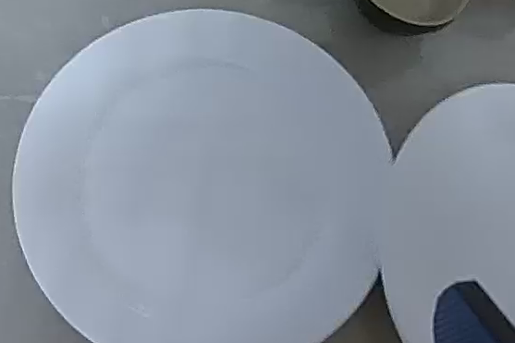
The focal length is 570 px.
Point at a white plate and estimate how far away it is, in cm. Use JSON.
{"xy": [198, 181], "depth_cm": 22.8}
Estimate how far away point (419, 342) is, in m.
0.189
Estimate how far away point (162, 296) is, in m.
0.201
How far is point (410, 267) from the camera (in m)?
0.204
